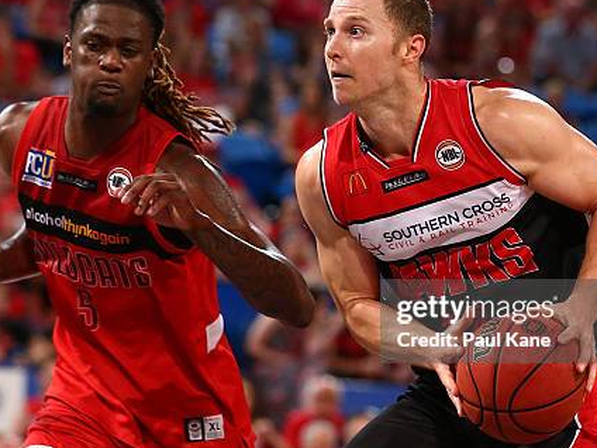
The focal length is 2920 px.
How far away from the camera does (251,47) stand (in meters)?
26.6

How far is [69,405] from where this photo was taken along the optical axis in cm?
914

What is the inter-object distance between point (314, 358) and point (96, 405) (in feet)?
33.5

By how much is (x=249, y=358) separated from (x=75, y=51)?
1080cm

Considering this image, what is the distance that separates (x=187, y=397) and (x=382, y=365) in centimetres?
1053

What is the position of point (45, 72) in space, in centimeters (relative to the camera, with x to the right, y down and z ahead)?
(-230, -138, 2654)

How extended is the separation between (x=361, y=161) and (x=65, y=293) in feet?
3.36

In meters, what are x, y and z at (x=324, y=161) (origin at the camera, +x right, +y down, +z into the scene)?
(0.08, -0.20, 9.38)

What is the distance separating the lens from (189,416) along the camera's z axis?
29.9 ft

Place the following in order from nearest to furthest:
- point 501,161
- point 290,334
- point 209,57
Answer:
point 501,161 < point 290,334 < point 209,57

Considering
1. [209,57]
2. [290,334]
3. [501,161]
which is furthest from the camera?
[209,57]

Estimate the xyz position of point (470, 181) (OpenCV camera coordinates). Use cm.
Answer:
(53, -13, 896)

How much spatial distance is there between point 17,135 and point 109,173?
0.59m

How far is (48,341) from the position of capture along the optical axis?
18.9 m

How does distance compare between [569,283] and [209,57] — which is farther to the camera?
[209,57]

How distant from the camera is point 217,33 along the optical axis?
27.8 metres

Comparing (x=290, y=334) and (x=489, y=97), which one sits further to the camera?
(x=290, y=334)

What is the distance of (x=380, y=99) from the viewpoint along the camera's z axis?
9180 mm

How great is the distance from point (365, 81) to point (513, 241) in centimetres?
68

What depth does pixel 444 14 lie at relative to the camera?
95.6 ft

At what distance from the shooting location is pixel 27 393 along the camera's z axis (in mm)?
17502

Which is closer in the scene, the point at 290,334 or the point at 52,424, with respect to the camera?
the point at 52,424

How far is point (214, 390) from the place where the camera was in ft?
30.1
